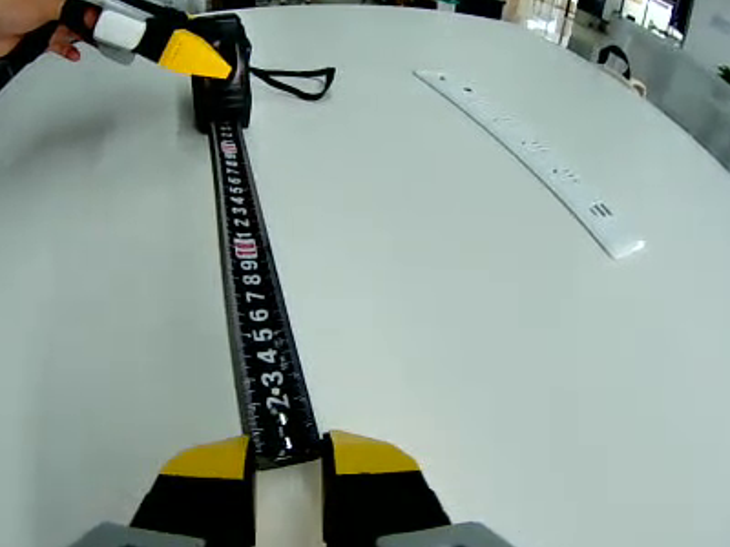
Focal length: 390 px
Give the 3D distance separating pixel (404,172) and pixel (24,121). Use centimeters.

Roughly 40.2 centimeters.

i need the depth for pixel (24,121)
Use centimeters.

Looks like 27.1 centimeters.

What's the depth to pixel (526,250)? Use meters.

Roughly 0.220 meters from the viewpoint.

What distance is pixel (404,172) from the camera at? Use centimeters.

Close to 25.3 centimeters.

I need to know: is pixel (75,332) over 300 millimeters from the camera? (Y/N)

N

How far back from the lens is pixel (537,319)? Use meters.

Maybe 0.187 meters.

